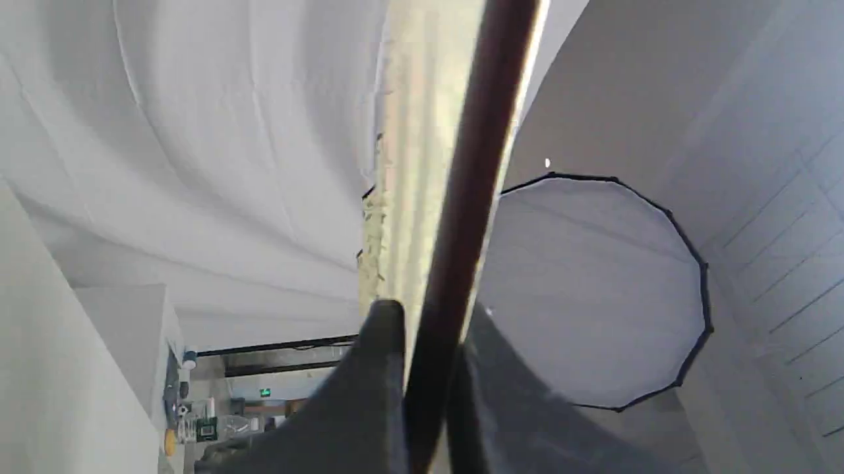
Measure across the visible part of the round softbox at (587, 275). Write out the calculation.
Physical span ≈ 86.7 cm
Edges: (525, 184), (664, 389)
Span in the image = √((664 - 525)² + (389 - 184)²) = 248 px
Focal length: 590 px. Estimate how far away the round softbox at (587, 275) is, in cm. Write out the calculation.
Distance from the camera = focal length × physical span / span in the image = 590 × 86.7 / 248 = 206.3 cm
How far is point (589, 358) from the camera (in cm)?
205.7
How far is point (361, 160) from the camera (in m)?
1.657
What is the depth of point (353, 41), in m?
1.312
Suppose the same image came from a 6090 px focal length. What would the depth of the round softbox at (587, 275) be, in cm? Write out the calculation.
Distance from the camera = focal length × physical span / span in the image = 6090 × 86.7 / 248 = 2129.0 cm
